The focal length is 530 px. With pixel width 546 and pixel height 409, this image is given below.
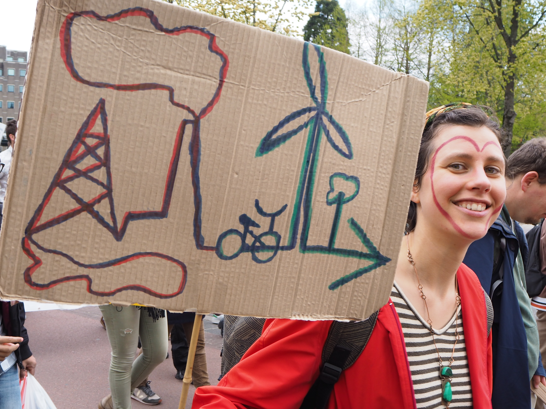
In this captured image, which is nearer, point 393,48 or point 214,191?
point 214,191

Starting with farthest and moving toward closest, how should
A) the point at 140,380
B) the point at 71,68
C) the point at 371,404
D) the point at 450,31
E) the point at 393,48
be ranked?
the point at 393,48, the point at 450,31, the point at 140,380, the point at 371,404, the point at 71,68

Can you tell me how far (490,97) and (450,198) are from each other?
20636 mm

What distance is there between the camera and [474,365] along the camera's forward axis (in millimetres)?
1609

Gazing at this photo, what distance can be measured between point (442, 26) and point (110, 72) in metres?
20.8

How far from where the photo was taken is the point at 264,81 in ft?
3.86

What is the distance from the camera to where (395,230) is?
4.38 feet

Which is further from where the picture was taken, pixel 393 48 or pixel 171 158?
pixel 393 48

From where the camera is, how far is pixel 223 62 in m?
1.15

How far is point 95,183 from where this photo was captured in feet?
3.56

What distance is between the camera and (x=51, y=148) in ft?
3.42

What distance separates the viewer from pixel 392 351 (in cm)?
143

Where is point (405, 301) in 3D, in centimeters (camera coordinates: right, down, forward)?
(39, 28, 158)

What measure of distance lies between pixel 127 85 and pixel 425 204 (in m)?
0.98

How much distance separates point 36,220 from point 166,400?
12.6 feet

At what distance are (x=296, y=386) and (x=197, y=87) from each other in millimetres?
809

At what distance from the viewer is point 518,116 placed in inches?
957

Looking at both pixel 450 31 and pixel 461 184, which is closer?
pixel 461 184

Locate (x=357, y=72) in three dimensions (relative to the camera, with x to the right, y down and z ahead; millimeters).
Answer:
(197, -311, 1260)

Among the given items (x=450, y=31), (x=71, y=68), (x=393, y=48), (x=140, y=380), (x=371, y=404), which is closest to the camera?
(x=71, y=68)

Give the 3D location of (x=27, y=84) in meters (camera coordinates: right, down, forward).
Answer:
(-0.49, -0.24, 1.02)

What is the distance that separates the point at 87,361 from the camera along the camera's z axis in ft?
16.8

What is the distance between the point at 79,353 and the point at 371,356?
4.65m
